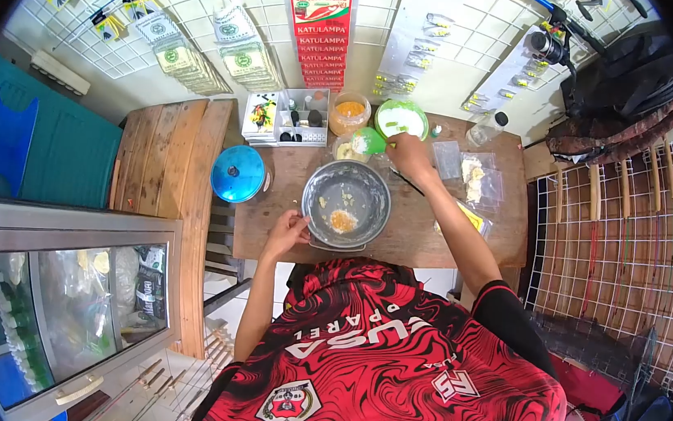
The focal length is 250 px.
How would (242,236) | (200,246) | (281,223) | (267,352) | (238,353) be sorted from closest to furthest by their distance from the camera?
1. (267,352)
2. (238,353)
3. (281,223)
4. (200,246)
5. (242,236)

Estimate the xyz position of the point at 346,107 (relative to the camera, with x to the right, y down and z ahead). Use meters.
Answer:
(0.031, -0.313, 0.714)

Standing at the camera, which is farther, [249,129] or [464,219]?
[249,129]

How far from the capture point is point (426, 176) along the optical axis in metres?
0.42

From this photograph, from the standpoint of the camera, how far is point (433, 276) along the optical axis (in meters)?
1.42

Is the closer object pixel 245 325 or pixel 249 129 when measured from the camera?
pixel 245 325

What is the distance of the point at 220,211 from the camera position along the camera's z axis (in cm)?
132.3

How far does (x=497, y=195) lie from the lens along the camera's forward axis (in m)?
0.70

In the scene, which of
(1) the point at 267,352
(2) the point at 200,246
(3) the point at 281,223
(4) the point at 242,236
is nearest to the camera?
(1) the point at 267,352

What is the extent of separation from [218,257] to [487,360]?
3.594ft

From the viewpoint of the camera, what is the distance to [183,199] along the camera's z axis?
610 millimetres

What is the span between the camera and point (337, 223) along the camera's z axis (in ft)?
2.12

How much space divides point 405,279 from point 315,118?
477mm

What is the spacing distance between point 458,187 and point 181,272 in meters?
0.86

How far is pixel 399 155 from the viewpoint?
46.0cm

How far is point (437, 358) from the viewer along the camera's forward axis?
0.775ft

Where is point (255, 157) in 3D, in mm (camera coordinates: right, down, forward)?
(-200, -131, 589)

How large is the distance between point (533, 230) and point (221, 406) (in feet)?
3.40

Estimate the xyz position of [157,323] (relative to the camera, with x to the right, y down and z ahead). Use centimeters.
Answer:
(-48.6, 29.7, 49.6)

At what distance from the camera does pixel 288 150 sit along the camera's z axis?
712 millimetres

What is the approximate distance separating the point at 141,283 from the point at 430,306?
0.67 meters

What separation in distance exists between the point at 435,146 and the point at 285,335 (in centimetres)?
66.4

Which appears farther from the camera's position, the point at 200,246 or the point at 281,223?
the point at 200,246
